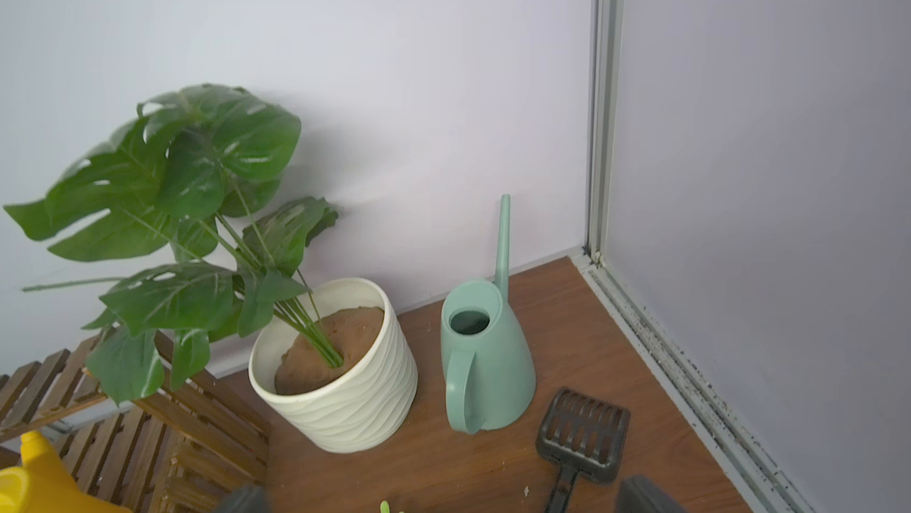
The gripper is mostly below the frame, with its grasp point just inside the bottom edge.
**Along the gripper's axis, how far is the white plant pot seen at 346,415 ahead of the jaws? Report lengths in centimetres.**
29.0 centimetres

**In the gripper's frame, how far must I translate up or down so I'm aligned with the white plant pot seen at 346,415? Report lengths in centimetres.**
Down: 25.1 centimetres

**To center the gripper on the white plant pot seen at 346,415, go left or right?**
Left

